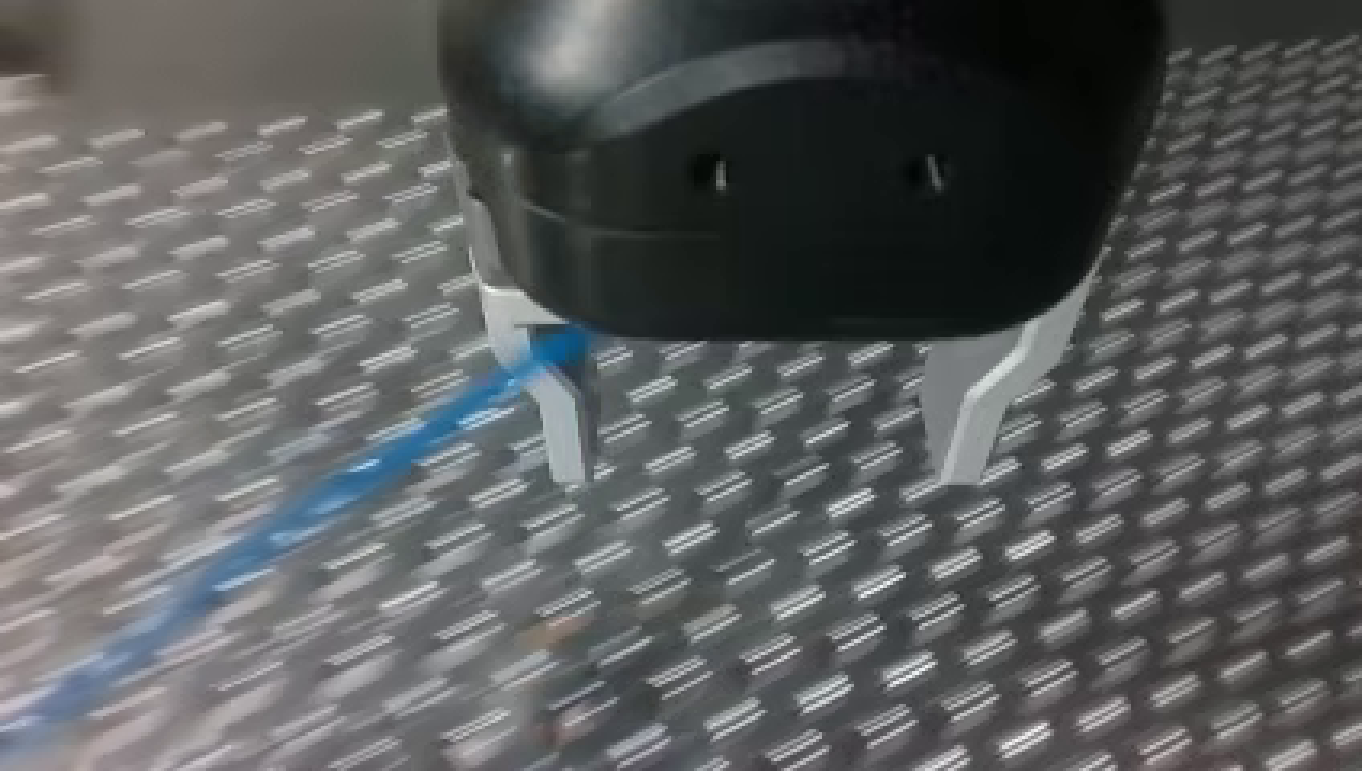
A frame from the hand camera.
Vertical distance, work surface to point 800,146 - 0.148m.
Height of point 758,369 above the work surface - 0.000m.
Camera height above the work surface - 0.199m.
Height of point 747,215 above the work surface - 0.140m.
